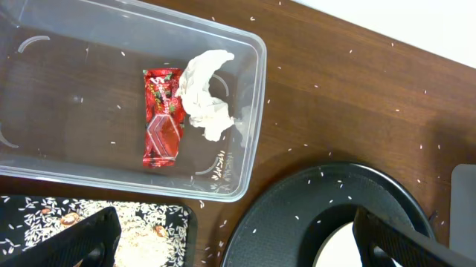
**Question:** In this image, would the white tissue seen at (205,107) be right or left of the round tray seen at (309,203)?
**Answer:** left

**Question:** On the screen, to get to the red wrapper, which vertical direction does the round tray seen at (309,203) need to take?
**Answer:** up

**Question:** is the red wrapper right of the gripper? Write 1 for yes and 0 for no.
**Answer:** 0

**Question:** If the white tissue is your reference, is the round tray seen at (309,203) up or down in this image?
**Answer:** down

